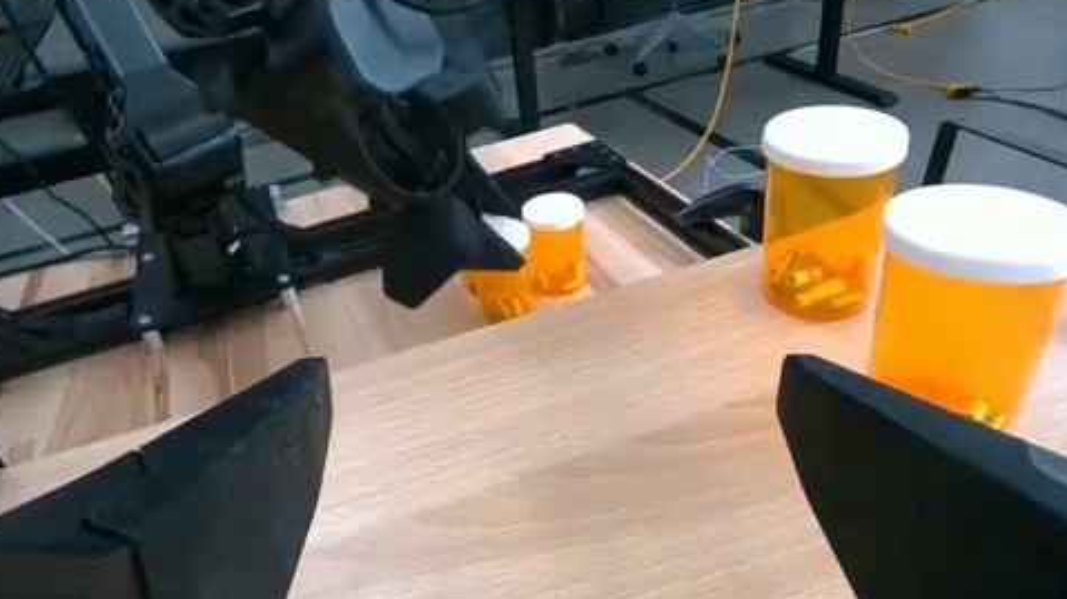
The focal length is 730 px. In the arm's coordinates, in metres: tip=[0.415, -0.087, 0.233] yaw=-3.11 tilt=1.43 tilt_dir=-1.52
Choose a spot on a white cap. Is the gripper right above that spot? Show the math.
White cap: at (990, 234)
Spot straight below the gripper: below the picture
Gap right in the picture ≈ 0.110 m
Gap up in the picture ≈ 0.074 m
Picture right, in the arm's axes = (cos(yaw), sin(yaw)) = (cos(-3.11), sin(-3.11)) = (-1.000, -0.032)
Picture up, in the arm's axes = (-sin(yaw), cos(yaw)) = (0.032, -1.000)
Move = gap right × picture right + gap up × picture up = 0.110 × (-1.000, -0.032) + 0.074 × (0.032, -1.000) = (-0.108, -0.078) m
New position = tip + move = (0.415, -0.087) + (-0.108, -0.078) = (0.307, -0.165) m
Distance to move = √((-0.108)² + (-0.078)²) = 0.133 m
Lined up (within 0.02 m)? 0.133 ≥ 0.02, so no
